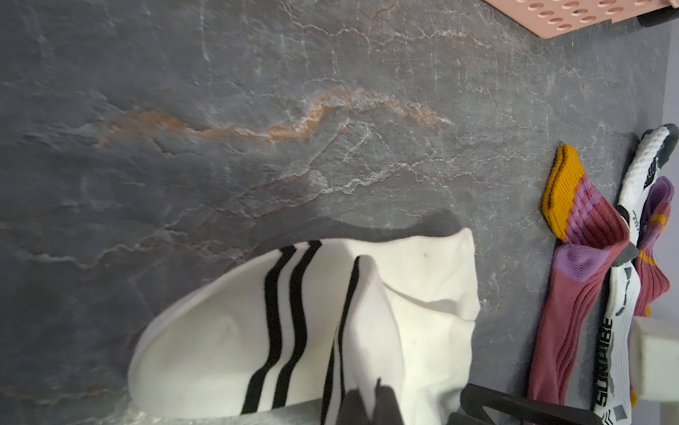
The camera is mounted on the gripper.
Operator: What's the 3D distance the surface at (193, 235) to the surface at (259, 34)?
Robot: About 8.0cm.
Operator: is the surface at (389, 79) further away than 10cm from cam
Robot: Yes.
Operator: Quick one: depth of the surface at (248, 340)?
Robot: About 13.2cm.
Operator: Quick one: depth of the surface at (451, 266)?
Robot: About 19.5cm.
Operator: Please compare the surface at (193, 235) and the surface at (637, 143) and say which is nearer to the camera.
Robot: The surface at (193, 235).
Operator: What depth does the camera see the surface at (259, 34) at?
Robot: About 13.9cm.
